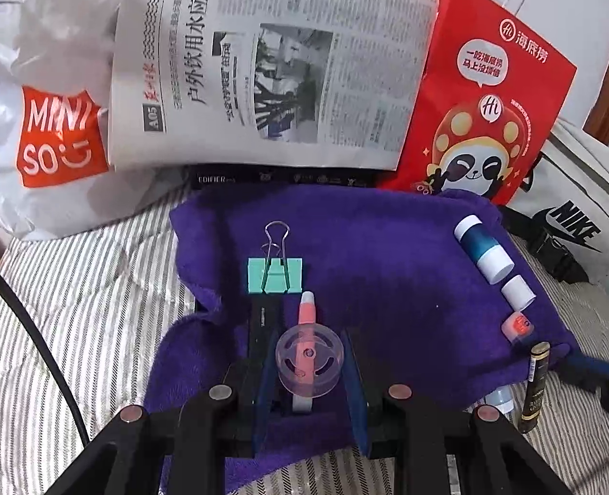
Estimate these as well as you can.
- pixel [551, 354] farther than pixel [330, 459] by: 33 mm
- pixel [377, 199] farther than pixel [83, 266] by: 77 mm
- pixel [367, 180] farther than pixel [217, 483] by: 269 mm
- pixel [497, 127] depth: 273 mm
